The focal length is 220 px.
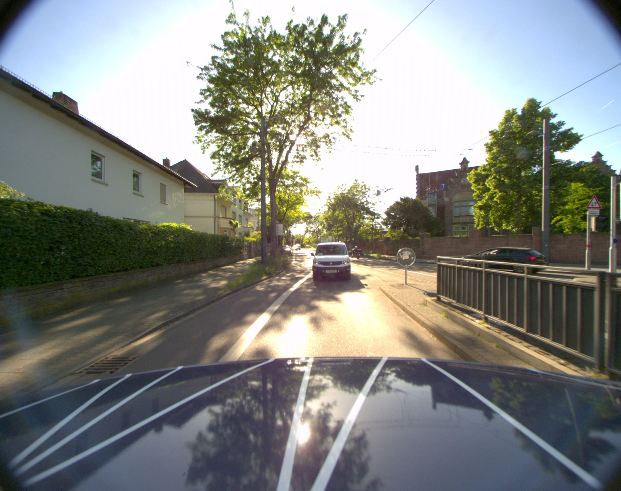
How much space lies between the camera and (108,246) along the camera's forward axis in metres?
5.70

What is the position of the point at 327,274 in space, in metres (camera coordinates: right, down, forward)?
(0.70, 1.21, 9.99)

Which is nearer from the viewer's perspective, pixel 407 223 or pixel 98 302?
pixel 98 302

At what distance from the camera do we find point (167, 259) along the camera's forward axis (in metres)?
8.65

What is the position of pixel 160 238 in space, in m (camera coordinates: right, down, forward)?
(-5.60, -0.35, 8.10)

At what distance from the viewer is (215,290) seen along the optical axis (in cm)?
807

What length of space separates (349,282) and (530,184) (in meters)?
21.8

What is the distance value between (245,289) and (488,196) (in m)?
25.8

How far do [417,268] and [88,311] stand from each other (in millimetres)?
17178

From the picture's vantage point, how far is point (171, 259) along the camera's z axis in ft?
29.3

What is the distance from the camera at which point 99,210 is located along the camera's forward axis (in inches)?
438

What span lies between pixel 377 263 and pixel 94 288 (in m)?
18.5

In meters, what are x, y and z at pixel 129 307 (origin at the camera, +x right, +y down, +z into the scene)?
(-4.78, 1.56, 5.71)

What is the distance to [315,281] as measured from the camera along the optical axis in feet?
34.3

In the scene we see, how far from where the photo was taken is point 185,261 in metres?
9.97

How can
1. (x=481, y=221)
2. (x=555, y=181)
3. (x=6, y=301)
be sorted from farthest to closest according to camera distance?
(x=481, y=221) → (x=555, y=181) → (x=6, y=301)

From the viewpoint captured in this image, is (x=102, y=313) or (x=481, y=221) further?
(x=481, y=221)

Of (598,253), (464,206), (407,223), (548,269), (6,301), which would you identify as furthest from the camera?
(464,206)

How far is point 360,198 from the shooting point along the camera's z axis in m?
34.9

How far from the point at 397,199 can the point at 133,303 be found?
128ft

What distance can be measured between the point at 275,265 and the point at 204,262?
12.6ft

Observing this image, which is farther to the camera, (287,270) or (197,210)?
(197,210)

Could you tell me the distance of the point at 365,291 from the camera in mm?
7942
